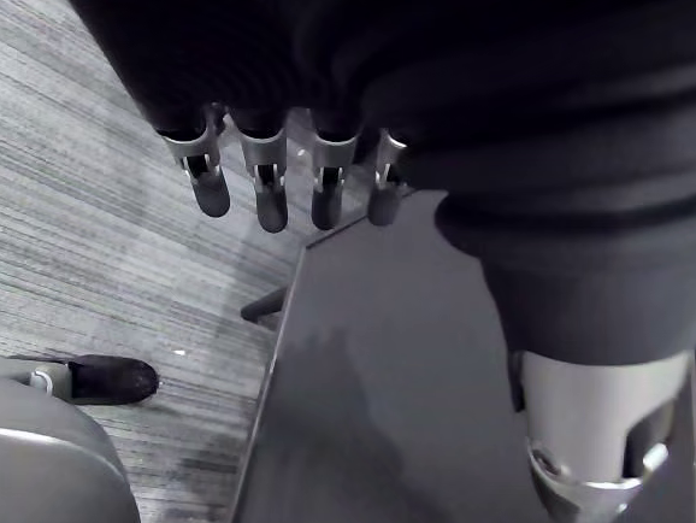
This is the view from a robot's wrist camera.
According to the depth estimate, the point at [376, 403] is twenty-five centimetres from the camera.
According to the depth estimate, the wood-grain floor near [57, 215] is fifty-one centimetres from the camera.
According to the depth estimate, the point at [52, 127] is fifty-three centimetres from the camera.
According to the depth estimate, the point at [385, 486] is twenty-two centimetres from the camera.
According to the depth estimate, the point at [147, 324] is fifty-four centimetres from the camera.
